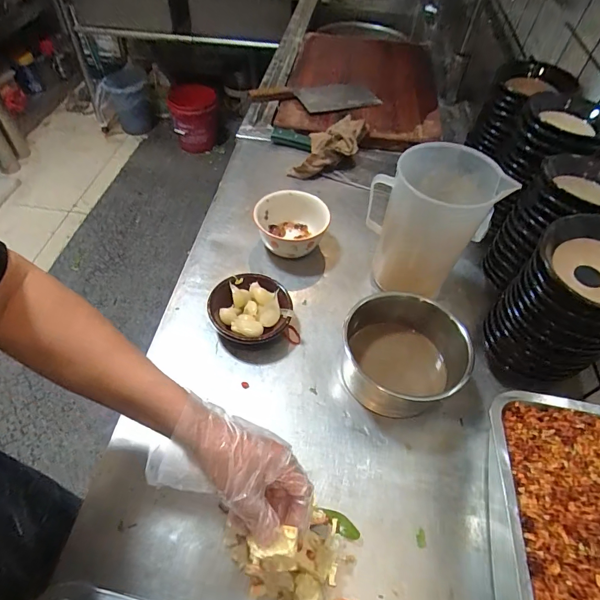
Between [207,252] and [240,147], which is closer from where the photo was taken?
[207,252]

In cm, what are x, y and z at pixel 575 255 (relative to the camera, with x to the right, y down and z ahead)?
(30.3, -4.8, 45.4)

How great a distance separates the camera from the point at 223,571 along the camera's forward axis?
0.386 metres

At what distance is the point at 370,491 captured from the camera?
44.8cm

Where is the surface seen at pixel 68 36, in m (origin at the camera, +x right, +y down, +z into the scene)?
(-1.224, -1.384, 2.041)

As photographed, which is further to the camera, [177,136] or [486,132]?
[177,136]

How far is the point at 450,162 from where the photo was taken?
0.538m

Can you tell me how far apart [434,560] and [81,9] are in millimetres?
2542

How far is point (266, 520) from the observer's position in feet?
1.066

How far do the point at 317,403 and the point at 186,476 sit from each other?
18.7 cm

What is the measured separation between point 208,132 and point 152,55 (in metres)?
0.511

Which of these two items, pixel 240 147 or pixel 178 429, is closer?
pixel 178 429

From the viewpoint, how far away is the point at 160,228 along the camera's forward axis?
6.048 ft

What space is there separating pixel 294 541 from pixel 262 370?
238mm

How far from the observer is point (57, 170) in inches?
82.14

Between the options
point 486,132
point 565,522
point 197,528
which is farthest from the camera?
point 486,132

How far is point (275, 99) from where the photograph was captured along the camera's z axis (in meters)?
1.001

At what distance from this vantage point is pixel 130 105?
2.123 meters

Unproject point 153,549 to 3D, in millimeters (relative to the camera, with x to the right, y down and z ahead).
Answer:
(-157, 266, 390)

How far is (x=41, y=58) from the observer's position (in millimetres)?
2193

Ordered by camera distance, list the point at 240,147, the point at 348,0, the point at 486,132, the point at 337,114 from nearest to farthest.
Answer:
the point at 486,132 → the point at 240,147 → the point at 337,114 → the point at 348,0

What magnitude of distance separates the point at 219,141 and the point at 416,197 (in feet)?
6.409

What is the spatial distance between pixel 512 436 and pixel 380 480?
5.97 inches
